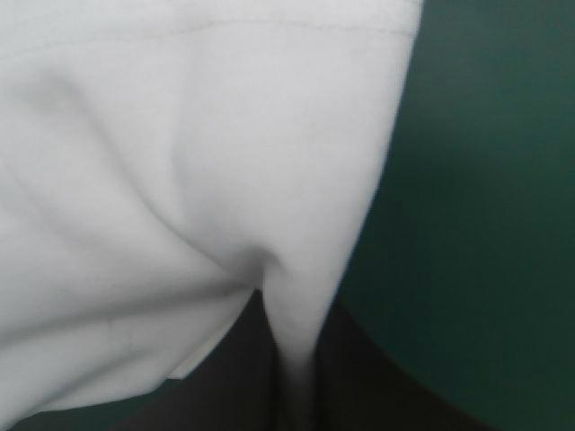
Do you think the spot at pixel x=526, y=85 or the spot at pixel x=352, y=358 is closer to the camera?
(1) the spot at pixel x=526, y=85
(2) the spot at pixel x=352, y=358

(2) the spot at pixel x=352, y=358

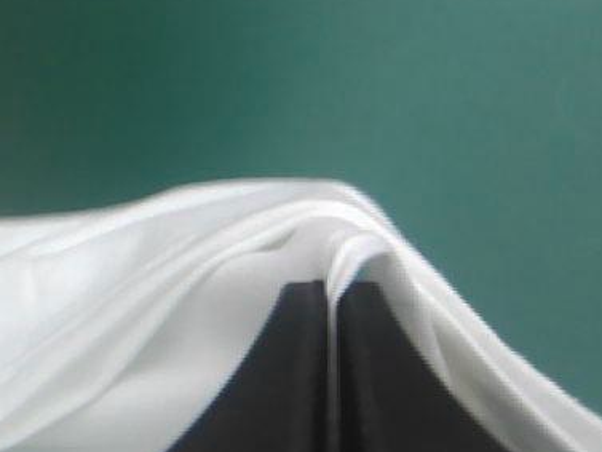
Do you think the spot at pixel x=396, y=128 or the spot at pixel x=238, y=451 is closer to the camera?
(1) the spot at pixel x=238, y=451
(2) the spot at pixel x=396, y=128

(1) the spot at pixel x=238, y=451

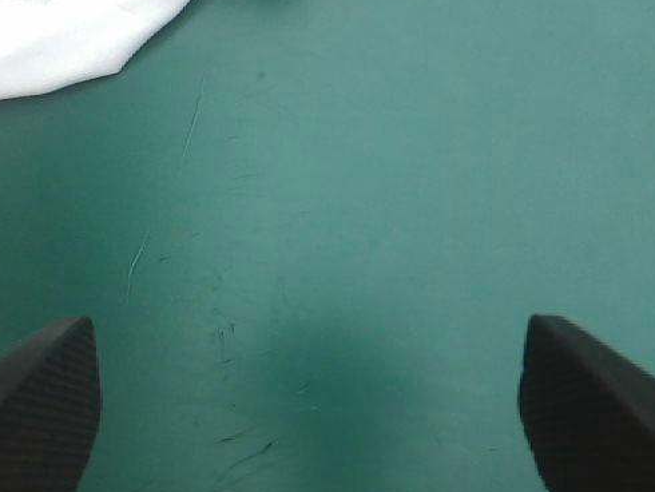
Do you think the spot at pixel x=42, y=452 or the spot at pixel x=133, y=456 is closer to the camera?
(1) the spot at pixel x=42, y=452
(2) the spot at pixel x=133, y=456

(1) the spot at pixel x=42, y=452

